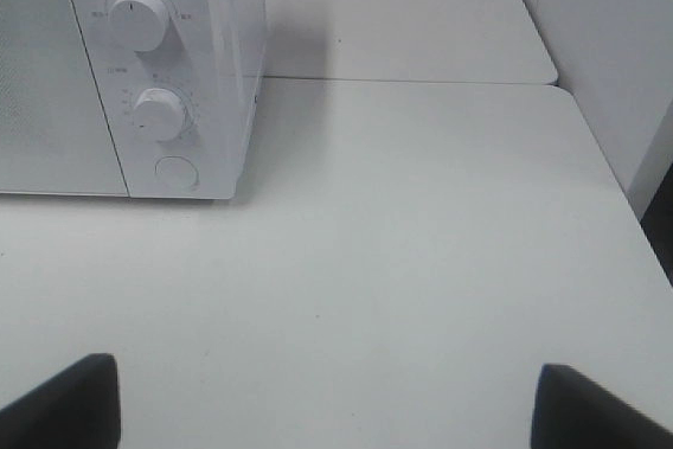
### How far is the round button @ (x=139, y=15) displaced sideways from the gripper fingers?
It's 0.120 metres to the left.

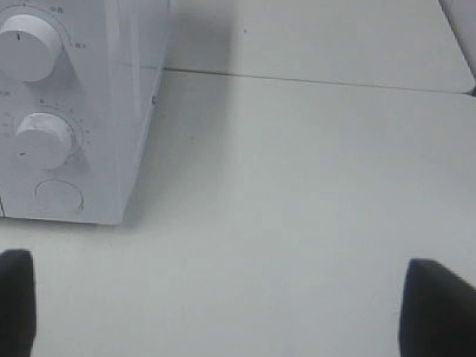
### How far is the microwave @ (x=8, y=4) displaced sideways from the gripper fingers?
It's 0.120 metres to the left.

